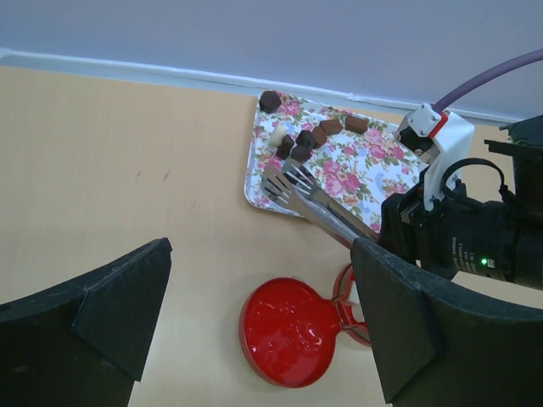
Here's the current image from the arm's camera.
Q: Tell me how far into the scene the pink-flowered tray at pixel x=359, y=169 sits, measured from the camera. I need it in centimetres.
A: 51.4 centimetres
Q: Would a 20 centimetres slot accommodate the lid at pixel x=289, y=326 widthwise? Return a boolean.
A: True
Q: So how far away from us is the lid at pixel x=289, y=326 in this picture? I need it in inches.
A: 14.1 inches
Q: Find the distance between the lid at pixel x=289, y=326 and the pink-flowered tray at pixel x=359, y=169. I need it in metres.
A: 0.270 metres
